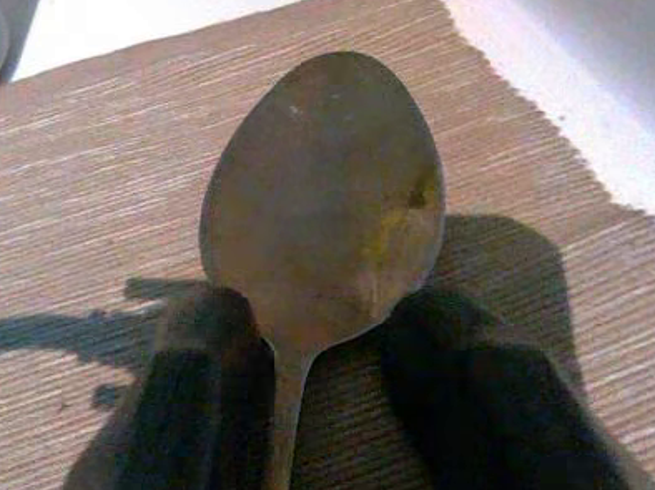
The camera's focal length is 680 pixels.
Is the spoon located at (318, 228) in excess of 20 cm from the lens?
=> no
What's the depth to the spot at pixel (423, 235)? (in cm) Just the number.
=> 12.2
Is the spot at pixel (173, 9) more in the foreground than the spot at pixel (60, 381)?
=> no
